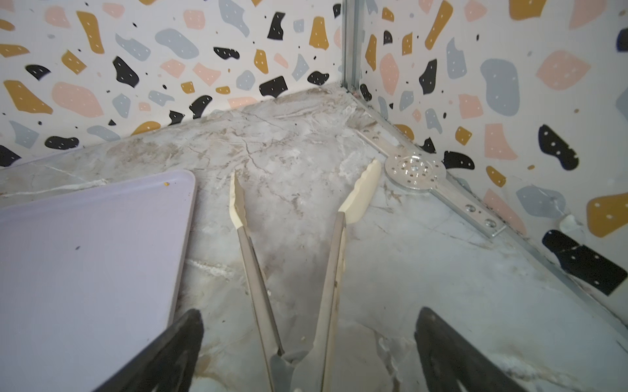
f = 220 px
**Depth to point (201,369), please.**
15.6 cm

**Distance of the flat lilac tray at pixel (85,254) relative to the round metal plate at pixel (414,173)?**
36.4 cm

**I'd like to know the distance between point (558,86) and point (111,375).**
41.8 cm

**Given 50 cm, is the round metal plate at pixel (414,173) nearer the camera than that? Return a boolean.**
True

**Find the distance between the flat lilac tray at pixel (85,254) and the camera.**
22.7 cm

**If I drew a straight line from point (167,180) to point (237,376), how long would it be?**
23.6 cm

**Distance from point (387,245) to point (311,189)?**
10.4 cm

**Camera-to-point (311,189) range?**
26.2 cm

